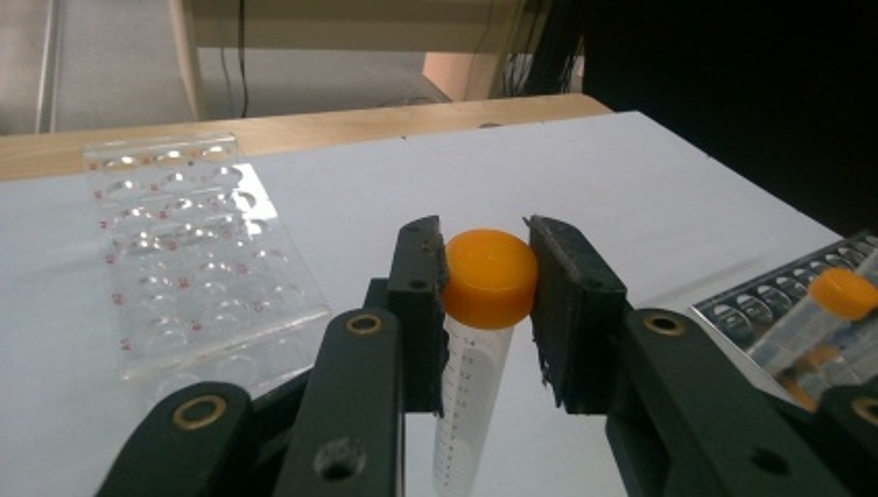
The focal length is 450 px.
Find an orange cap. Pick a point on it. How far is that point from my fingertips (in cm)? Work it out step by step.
Where the fingertips would meet: at (476, 278), depth: about 11.4 cm
Orange cap: at (491, 261), depth: about 9.5 cm
Forward = object depth - fingertip depth = 9.5 - 11.4 = -1.9 cm
Right of the fingertips: about 0.2 cm
Down from the fingertips: about -0.5 cm
Straight-line distance = sqrt(forward^2 + right^2 + down^2) = sqrt((-1.9)^2 + 0.2^2 + (-0.5)^2) = 2.0 cm
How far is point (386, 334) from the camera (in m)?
0.069
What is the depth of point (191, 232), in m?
0.215
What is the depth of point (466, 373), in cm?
10.3
